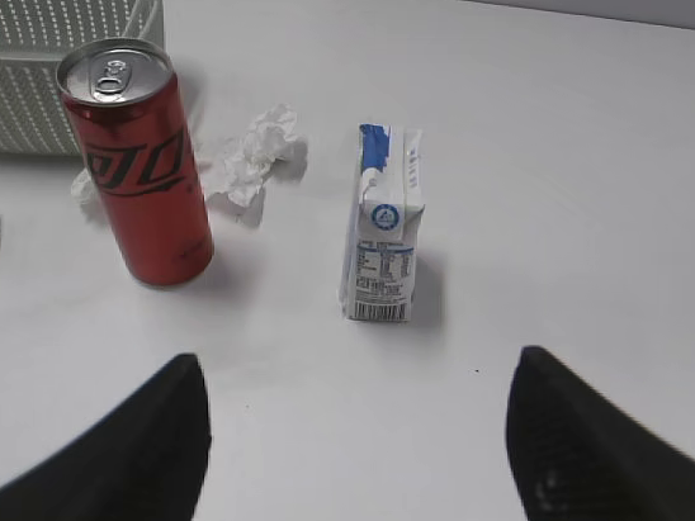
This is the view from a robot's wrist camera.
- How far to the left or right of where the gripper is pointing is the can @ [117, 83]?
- Left: 112 mm
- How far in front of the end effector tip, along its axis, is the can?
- Around 210 mm
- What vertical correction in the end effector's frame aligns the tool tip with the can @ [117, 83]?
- Up: 32 mm
